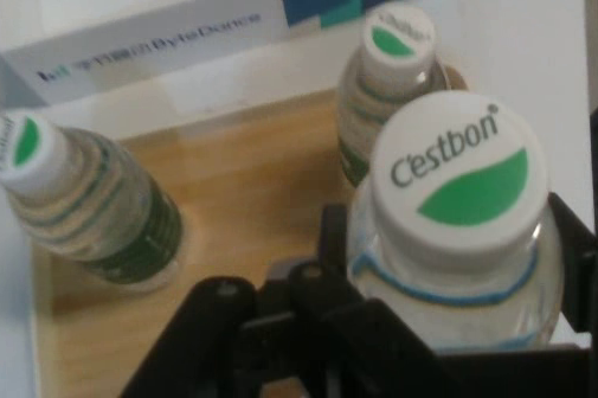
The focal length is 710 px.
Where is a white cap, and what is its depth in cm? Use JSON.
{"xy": [457, 175], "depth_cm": 14.5}
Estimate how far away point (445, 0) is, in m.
0.53
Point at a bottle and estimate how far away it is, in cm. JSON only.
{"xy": [84, 199], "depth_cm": 32.6}
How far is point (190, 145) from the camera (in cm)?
49.3
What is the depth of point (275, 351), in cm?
12.8
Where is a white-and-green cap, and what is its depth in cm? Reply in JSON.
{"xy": [399, 31], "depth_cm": 30.5}
